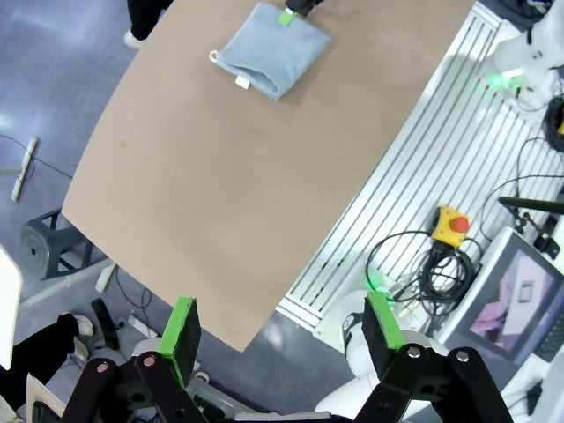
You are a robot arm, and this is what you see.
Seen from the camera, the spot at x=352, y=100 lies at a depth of 60 cm.
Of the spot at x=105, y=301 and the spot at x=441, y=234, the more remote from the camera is the spot at x=105, y=301.
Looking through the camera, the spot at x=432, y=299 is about 74 cm away.
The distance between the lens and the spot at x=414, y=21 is 56 cm.
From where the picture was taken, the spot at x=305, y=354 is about 165 cm away.
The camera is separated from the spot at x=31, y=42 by 158 cm.
